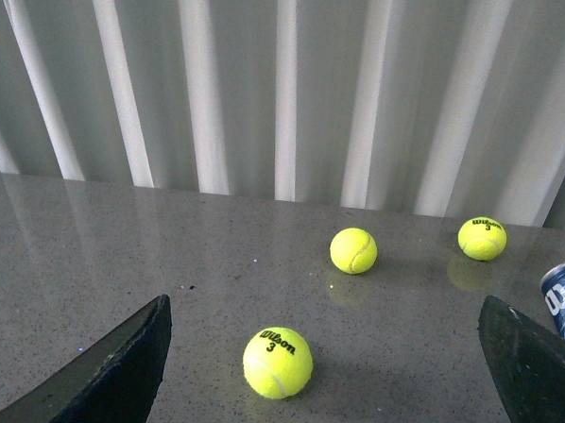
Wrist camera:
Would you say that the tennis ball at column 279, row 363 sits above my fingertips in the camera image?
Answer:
no
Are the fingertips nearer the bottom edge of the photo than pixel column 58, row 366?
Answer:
no
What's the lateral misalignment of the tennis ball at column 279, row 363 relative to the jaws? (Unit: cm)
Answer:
left 1.6 centimeters
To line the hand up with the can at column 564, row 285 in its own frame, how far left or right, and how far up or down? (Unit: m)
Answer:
right 0.295 meters, down 0.186 meters
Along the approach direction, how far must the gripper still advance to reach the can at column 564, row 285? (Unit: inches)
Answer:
9.7 inches
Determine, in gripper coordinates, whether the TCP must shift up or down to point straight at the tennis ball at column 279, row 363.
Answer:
down
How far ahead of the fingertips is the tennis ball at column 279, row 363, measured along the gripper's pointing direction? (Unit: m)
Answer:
0.160 meters
